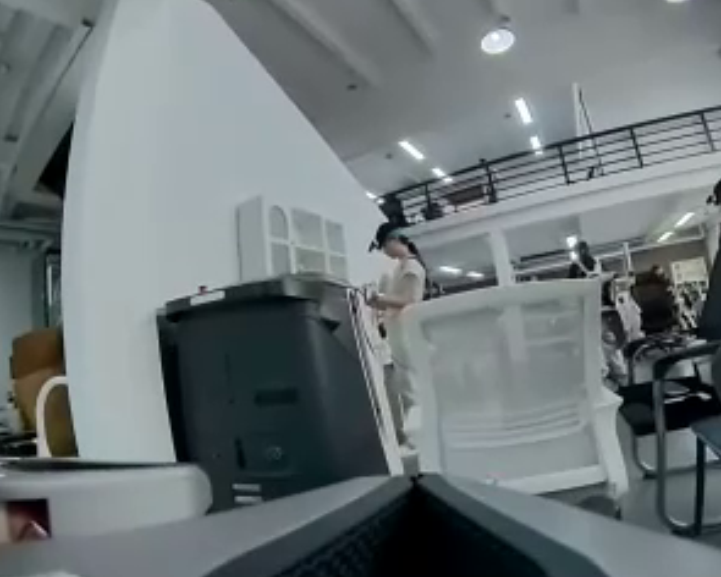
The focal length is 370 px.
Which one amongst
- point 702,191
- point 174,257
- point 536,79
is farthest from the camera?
point 536,79

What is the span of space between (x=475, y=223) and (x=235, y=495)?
5.217m

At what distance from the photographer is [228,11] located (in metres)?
4.505

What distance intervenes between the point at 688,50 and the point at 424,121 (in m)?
4.573

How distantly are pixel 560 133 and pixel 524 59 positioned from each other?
1.501 m

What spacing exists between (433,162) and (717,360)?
23.174 feet

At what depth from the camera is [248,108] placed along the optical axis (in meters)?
2.882

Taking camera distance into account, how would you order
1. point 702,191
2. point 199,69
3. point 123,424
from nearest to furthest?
point 123,424 < point 199,69 < point 702,191

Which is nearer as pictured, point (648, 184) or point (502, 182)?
point (648, 184)

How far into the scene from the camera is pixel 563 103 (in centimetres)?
530.7

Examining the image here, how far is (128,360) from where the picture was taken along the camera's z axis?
38.64 inches

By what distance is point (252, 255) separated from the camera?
251.7 centimetres

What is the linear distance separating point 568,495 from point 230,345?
945 mm

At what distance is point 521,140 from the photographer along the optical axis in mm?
6120

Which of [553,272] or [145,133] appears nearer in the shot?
[145,133]

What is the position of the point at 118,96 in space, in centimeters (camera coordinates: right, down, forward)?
(-81.2, -62.6, 105.6)

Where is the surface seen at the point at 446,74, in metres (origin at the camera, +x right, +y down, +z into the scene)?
(1.373, -3.662, 5.655)

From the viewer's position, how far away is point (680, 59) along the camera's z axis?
3746mm

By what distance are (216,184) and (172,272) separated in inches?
29.80

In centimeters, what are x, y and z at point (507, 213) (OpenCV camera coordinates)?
(218.0, -113.7, 518.1)

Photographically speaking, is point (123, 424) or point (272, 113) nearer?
point (123, 424)

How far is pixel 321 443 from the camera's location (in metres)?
0.944

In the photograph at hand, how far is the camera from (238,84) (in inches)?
111.01
